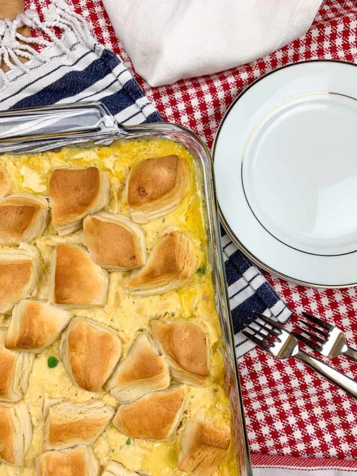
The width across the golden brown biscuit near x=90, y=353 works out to 1.9 in.
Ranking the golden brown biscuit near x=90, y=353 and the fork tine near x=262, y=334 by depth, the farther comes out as the fork tine.
